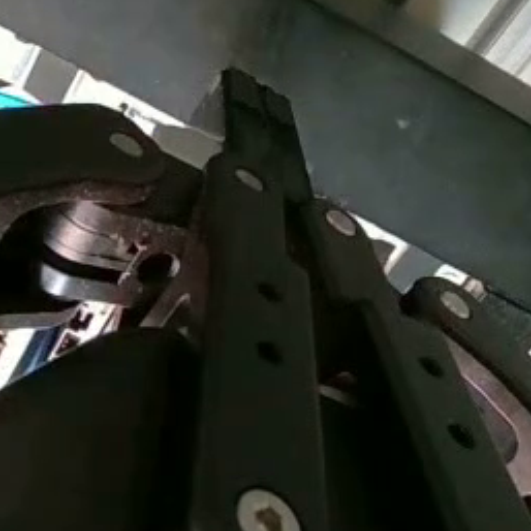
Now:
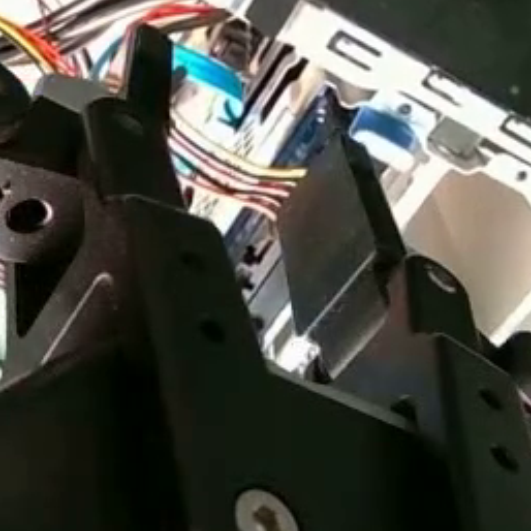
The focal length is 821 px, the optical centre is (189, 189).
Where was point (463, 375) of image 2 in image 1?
on the gripper
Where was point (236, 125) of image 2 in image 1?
hidden
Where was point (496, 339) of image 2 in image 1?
hidden
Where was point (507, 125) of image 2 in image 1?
hidden
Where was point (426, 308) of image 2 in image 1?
on the gripper
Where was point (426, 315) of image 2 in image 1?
on the gripper
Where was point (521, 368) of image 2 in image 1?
on the gripper
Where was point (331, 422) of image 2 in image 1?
on the gripper
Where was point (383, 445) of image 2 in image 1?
on the gripper
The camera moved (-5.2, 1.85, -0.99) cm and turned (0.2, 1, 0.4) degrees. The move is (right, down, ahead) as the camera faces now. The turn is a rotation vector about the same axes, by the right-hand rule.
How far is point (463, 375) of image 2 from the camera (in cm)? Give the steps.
Same point in image 1: it moves with the camera, so can't triangulate
Estimated depth ≈ 9.5 cm
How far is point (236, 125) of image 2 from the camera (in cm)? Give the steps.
Same point in image 1: hidden, so can't triangulate
Estimated depth ≈ 28.3 cm
